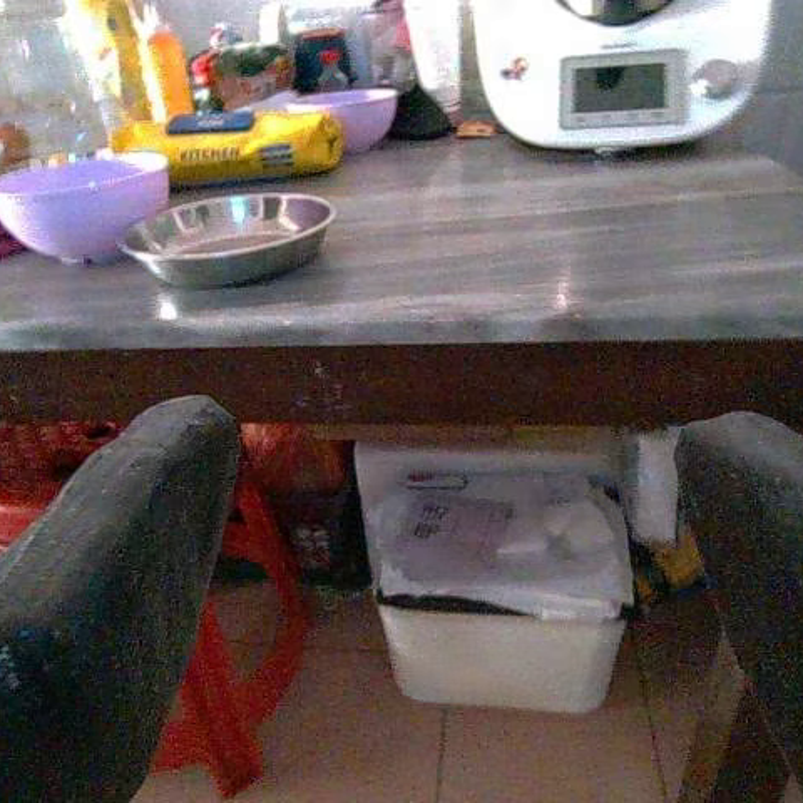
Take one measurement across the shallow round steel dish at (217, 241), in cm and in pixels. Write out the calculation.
Actual span ≈ 13.7 cm
Endpoints: (127, 255), (327, 226)
Span in the image = √((327 - 127)² + (255 - 226)²) = 202 px
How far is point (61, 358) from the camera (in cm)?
44.6
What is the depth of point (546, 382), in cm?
40.9
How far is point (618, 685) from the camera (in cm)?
98.0
